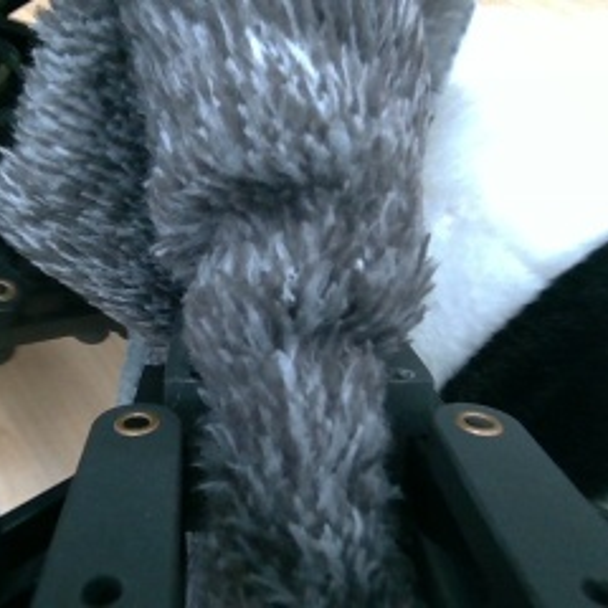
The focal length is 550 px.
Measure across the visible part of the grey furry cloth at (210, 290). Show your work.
Physical size ≈ 5.9 cm
Endpoints: (51, 275), (421, 311)
Apparent size = √((421 - 51)² + (311 - 275)²) = 372 px
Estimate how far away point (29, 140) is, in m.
0.083
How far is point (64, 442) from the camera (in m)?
0.213
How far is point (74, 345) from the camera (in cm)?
23.3
